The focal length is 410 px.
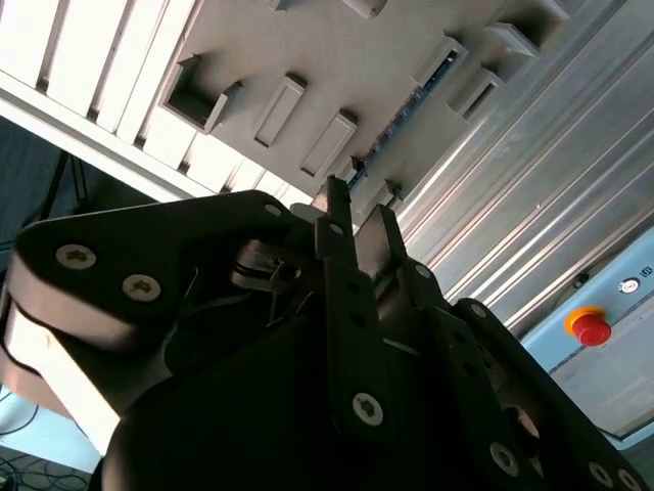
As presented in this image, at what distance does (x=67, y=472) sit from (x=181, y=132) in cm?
230.4

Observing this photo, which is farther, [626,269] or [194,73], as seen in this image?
[626,269]

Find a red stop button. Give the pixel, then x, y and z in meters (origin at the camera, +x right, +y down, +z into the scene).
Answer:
(590, 325), at (0.237, 0.075, 0.359)

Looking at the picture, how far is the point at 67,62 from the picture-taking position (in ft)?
0.99

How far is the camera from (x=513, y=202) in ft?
1.16

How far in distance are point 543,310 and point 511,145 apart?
186 mm

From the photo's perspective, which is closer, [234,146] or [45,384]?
[45,384]

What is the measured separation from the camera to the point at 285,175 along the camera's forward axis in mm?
338

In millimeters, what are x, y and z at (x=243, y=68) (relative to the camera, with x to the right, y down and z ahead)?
(-60, -128, 296)

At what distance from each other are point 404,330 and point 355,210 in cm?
24.9

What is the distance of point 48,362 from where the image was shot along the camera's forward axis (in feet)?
0.24

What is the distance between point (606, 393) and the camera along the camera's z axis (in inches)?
16.96

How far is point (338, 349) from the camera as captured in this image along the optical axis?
0.253 ft

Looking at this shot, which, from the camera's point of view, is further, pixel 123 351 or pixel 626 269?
pixel 626 269

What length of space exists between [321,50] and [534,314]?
0.33 metres

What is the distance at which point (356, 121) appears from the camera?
1.020 ft

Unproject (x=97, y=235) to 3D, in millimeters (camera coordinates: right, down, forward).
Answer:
(-46, -1, 81)

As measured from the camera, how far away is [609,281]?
35.5 cm
